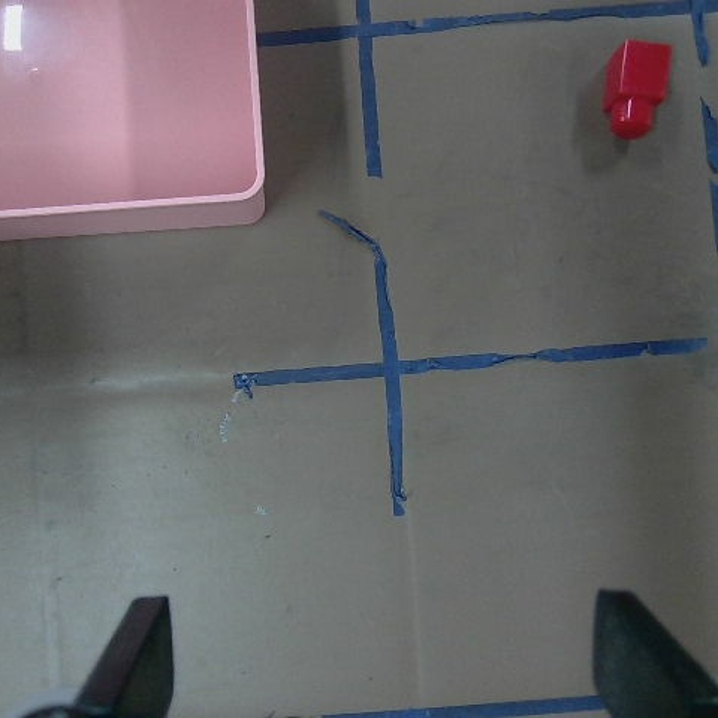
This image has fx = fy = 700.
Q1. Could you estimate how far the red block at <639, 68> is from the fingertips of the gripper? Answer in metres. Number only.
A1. 0.430

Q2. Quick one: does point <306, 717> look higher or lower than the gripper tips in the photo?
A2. lower

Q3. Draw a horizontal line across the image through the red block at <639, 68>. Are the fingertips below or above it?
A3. below

